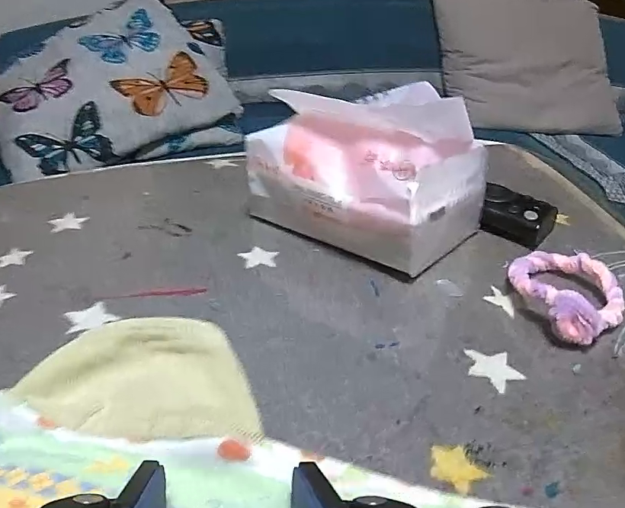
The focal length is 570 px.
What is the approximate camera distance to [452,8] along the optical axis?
1593 millimetres

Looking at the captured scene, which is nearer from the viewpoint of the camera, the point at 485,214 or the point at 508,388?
the point at 508,388

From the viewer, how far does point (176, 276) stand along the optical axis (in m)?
0.300

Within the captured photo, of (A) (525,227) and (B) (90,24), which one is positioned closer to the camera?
(A) (525,227)

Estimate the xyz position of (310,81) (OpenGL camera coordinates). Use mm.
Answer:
(5, 528, -1676)

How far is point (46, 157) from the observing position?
1249 mm

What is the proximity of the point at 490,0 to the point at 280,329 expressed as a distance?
1667 mm

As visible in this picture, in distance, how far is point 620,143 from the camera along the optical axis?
1538 millimetres

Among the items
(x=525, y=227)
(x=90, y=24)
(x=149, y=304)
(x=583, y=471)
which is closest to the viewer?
(x=583, y=471)

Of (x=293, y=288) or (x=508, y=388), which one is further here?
(x=293, y=288)

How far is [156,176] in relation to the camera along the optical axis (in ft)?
1.402

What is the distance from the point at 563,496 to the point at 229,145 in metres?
1.318

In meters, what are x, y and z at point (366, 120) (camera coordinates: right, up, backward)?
(0.030, 0.072, -0.299)

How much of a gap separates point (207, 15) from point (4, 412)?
1.603m

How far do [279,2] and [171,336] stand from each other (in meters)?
1.573

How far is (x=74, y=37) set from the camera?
137.8 cm

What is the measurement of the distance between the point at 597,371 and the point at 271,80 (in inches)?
60.91

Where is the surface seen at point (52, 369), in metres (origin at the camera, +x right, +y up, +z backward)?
(-0.108, -0.047, -0.214)

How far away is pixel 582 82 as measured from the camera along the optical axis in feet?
5.274

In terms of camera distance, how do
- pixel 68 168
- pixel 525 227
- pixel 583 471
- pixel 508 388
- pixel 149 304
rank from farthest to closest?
1. pixel 68 168
2. pixel 525 227
3. pixel 149 304
4. pixel 508 388
5. pixel 583 471

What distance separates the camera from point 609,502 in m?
0.172

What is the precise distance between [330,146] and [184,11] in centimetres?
146.4

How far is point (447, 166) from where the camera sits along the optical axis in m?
0.295
